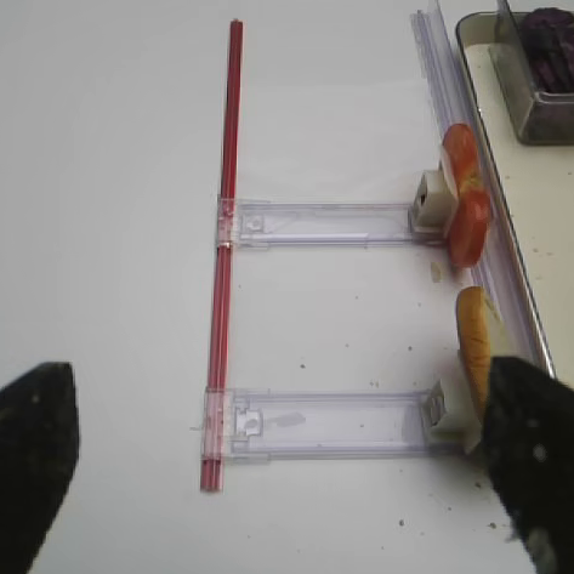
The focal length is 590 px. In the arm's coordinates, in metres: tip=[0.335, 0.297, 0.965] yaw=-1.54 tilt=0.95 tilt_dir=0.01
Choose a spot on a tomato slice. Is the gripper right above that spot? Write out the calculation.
Tomato slice: pixel (466, 236)
Spot straight below the gripper: (264, 553)
Gap right in the picture ≈ 0.116 m
Gap up in the picture ≈ 0.161 m
Picture right, in the arm's axes = (cos(yaw), sin(yaw)) = (cos(-1.54), sin(-1.54)) = (0.031, -1.000)
Picture up, in the arm's axes = (-sin(yaw), cos(yaw)) = (1.000, 0.031)
Move = gap right * picture right + gap up * picture up = 0.116 * (0.031, -1.000) + 0.161 * (1.000, 0.031) = (0.165, -0.111) m
New position = tip + move = (0.335, 0.297) + (0.165, -0.111) = (0.500, 0.186) m
Length of the move = sqrt(0.165^2 + (-0.111)^2) = 0.199 m
Lined up (within 0.02 m)? 0.199 >= 0.02, so no
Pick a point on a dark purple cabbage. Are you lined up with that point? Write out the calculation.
Dark purple cabbage: pixel (566, 63)
Spot straight below the gripper: (264, 553)
Gap right in the picture ≈ 0.228 m
Gap up in the picture ≈ 0.335 m
Picture right, in the arm's axes = (cos(yaw), sin(yaw)) = (cos(-1.54), sin(-1.54)) = (0.031, -1.000)
Picture up, in the arm's axes = (-sin(yaw), cos(yaw)) = (1.000, 0.031)
Move = gap right * picture right + gap up * picture up = 0.228 * (0.031, -1.000) + 0.335 * (1.000, 0.031) = (0.342, -0.218) m
New position = tip + move = (0.335, 0.297) + (0.342, -0.218) = (0.677, 0.079) m
Length of the move = sqrt(0.342^2 + (-0.218)^2) = 0.406 m
Lined up (within 0.02 m)? 0.406 >= 0.02, so no
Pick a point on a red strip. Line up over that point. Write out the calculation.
Red strip: pixel (221, 300)
Spot straight below the gripper: (264, 553)
Gap right in the picture ≈ -0.029 m
Gap up in the picture ≈ 0.145 m
Picture right, in the arm's axes = (cos(yaw), sin(yaw)) = (cos(-1.54), sin(-1.54)) = (0.031, -1.000)
Picture up, in the arm's axes = (-sin(yaw), cos(yaw)) = (1.000, 0.031)
Move = gap right * picture right + gap up * picture up = -0.029 * (0.031, -1.000) + 0.145 * (1.000, 0.031) = (0.144, 0.033) m
New position = tip + move = (0.335, 0.297) + (0.144, 0.033) = (0.479, 0.330) m
Length of the move = sqrt(0.144^2 + 0.033^2) = 0.148 m
Already lined up (within 0.02 m)? 0.148 >= 0.02, so no
